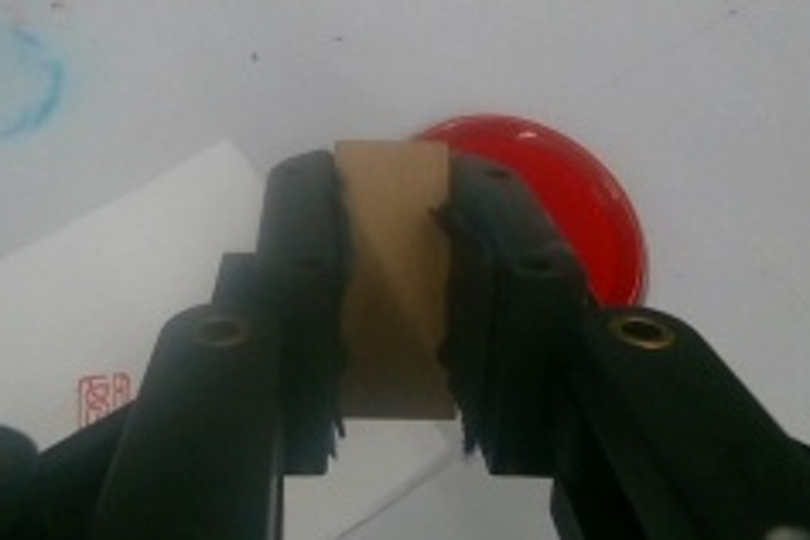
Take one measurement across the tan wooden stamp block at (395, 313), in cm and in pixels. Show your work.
Physical size ≈ 3.6 cm
Edges: (391, 140), (398, 417)
Apparent size = √((398 - 391)² + (417 - 140)²) = 277 px
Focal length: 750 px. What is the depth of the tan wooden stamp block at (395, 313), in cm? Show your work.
Depth = focal length · physical size / apparent size = 750 · 3.6 / 277 = 9.7 cm
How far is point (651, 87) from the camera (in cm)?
24.7
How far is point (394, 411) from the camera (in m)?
0.094
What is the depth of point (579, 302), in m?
0.076
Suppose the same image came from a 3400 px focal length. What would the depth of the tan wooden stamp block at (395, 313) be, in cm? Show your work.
Depth = focal length · physical size / apparent size = 3400 · 3.6 / 277 = 44.2 cm
